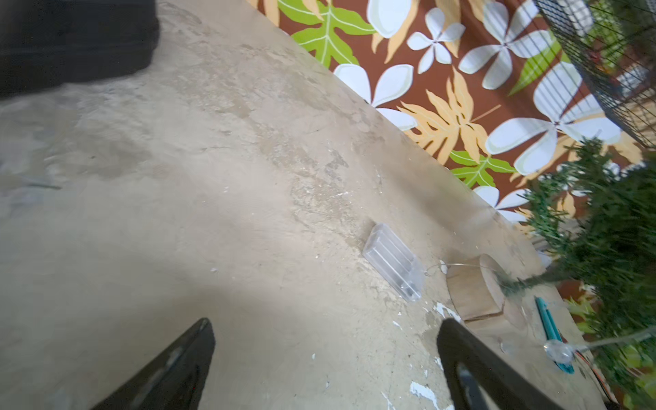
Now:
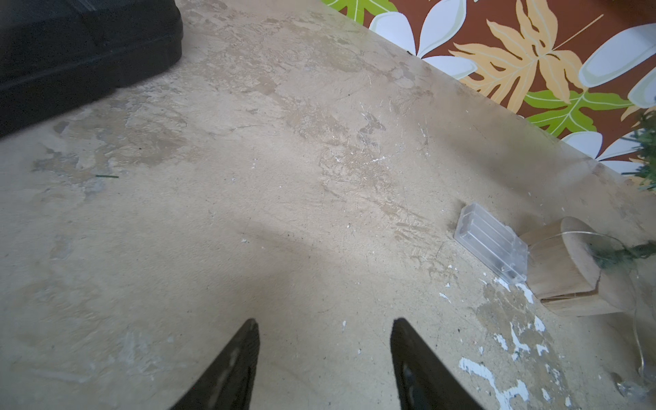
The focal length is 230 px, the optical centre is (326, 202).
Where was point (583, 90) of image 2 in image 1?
[488, 155]
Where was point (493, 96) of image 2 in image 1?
[428, 148]
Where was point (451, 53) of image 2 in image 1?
[398, 109]
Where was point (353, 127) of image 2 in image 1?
[321, 161]
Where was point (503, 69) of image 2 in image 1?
[436, 129]
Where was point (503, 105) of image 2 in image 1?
[434, 157]
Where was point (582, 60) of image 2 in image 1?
[487, 134]
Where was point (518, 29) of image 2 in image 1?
[447, 101]
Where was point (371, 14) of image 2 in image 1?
[336, 62]
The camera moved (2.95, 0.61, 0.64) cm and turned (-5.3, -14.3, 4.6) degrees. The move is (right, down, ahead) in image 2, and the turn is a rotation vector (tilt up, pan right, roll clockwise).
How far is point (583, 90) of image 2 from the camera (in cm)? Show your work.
In image 1: (488, 155)
Lens distortion: small, but non-square pixels can throw off triangulation
Estimated depth: about 45.3 cm
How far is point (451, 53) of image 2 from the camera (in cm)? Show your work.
In image 1: (398, 109)
Lens distortion: small, but non-square pixels can throw off triangulation
Estimated depth: about 45.5 cm
